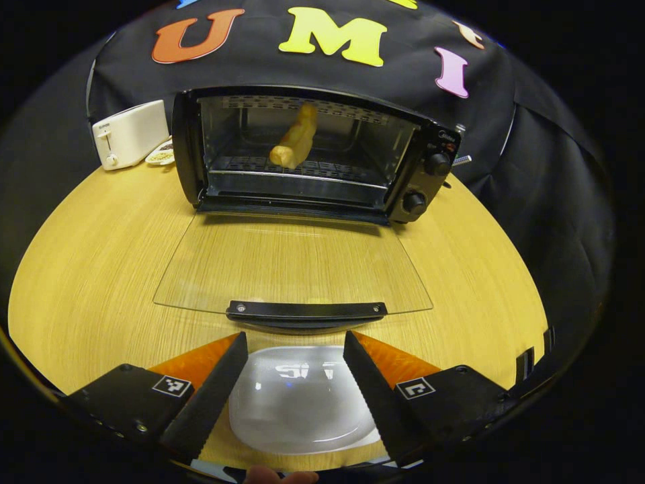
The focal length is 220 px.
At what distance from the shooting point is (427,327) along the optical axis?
0.686ft

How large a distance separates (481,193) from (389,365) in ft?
3.658

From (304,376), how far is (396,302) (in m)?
0.135

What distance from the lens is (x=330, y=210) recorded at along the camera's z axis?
0.899ft

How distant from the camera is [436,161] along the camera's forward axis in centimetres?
20.7

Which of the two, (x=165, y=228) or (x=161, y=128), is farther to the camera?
(x=161, y=128)

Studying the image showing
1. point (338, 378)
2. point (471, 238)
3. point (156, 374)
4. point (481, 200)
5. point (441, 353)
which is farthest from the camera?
point (481, 200)

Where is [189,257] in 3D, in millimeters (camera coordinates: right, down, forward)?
(-154, 19, 214)

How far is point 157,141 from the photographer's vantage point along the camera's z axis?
37.9 cm

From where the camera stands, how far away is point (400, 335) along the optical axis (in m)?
0.198

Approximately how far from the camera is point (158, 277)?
0.185 m

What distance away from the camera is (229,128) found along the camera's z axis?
27.2 centimetres

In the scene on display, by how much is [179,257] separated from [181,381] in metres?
0.191

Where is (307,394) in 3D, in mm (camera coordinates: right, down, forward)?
(-9, 145, 137)

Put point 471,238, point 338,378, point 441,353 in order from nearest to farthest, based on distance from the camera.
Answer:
point 338,378 < point 441,353 < point 471,238

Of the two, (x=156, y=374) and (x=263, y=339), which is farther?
(x=263, y=339)

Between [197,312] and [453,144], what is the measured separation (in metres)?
0.350

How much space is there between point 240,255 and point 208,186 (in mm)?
114

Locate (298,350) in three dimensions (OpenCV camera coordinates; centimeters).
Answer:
(-1.9, 10.9, 16.7)

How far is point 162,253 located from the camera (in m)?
0.207

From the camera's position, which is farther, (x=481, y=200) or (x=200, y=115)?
(x=481, y=200)

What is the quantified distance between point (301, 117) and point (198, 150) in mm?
132

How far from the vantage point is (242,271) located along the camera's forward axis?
0.217 metres
